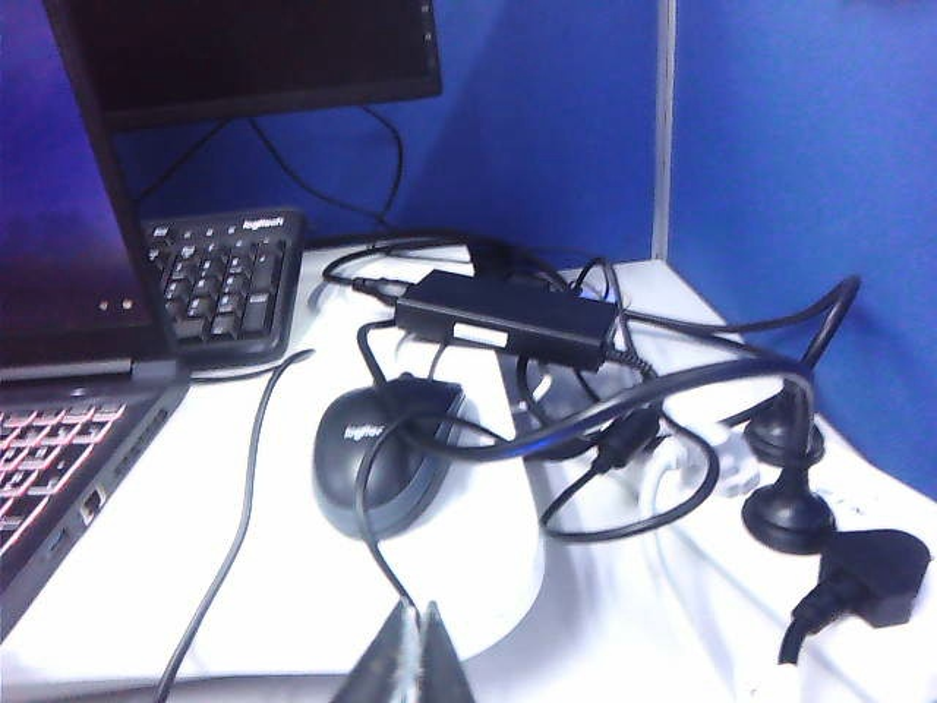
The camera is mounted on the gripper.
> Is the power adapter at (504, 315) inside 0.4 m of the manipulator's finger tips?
Yep
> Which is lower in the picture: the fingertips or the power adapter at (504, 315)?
The fingertips
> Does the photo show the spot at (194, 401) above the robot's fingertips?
Yep
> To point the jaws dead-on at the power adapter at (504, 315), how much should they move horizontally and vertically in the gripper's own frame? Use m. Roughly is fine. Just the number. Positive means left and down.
[-0.02, +0.11]
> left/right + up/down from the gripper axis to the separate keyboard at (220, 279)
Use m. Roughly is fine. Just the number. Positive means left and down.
[+0.17, +0.11]
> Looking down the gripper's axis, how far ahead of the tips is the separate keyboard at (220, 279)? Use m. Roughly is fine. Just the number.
0.34
